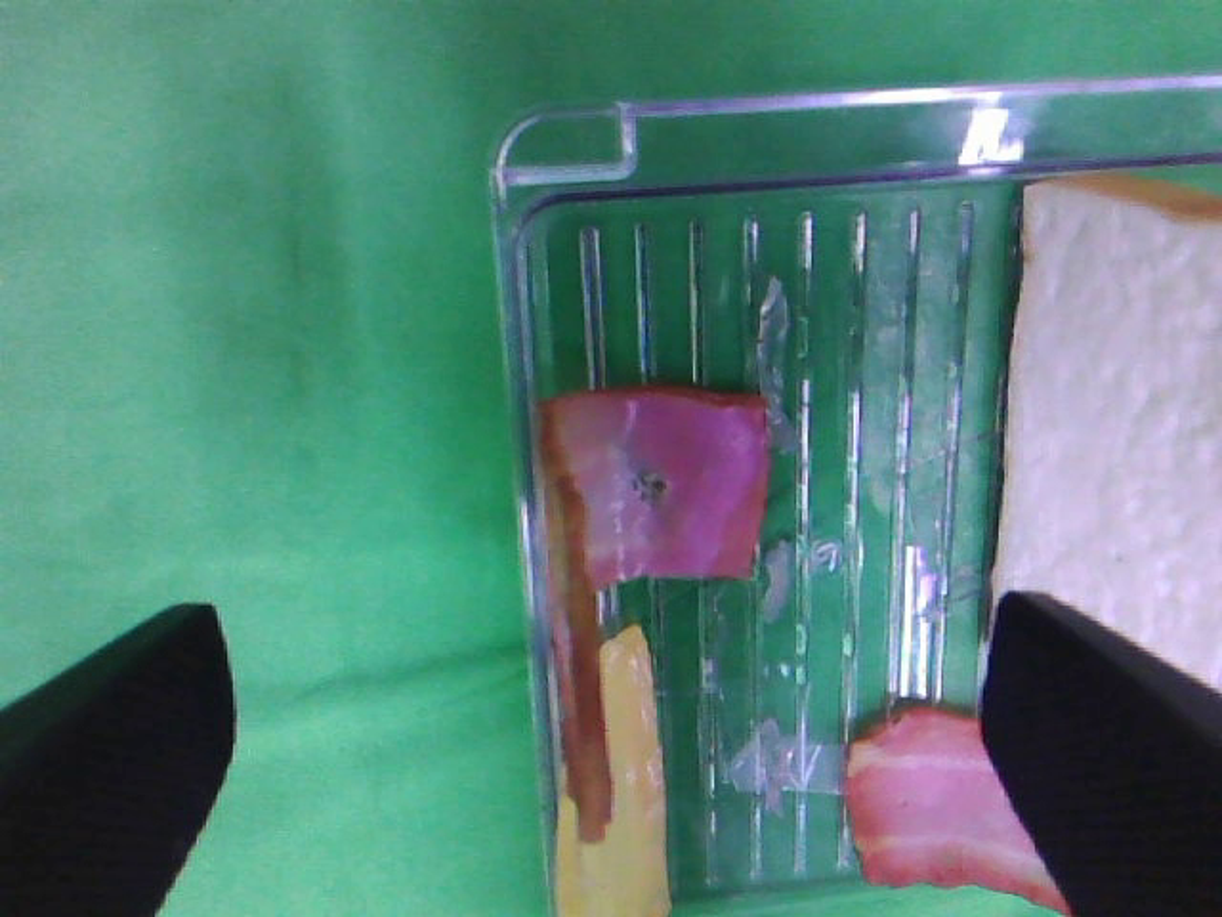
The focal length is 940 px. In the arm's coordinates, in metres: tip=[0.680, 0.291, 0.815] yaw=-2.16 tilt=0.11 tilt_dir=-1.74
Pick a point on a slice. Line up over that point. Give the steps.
Slice: at (1114, 425)
Where the gripper would land: (565, 460)
Gap right in the picture ≈ 0.097 m
Gap up in the picture ≈ 0.015 m
Picture right, in the arm's axes = (cos(yaw), sin(yaw)) = (cos(-2.16), sin(-2.16)) = (-0.556, -0.831)
Picture up, in the arm's axes = (-sin(yaw), cos(yaw)) = (0.831, -0.556)
Move = gap right · picture right + gap up · picture up = 0.097 · (-0.556, -0.831) + 0.015 · (0.831, -0.556) = (-0.041, -0.089) m
Target = tip + move = (0.680, 0.291) + (-0.041, -0.089) = (0.639, 0.202) m
Distance to move = √((-0.041)² + (-0.089)²) = 0.098 m
Lined up already (within 0.02 m)? 0.098 ≥ 0.02, so no
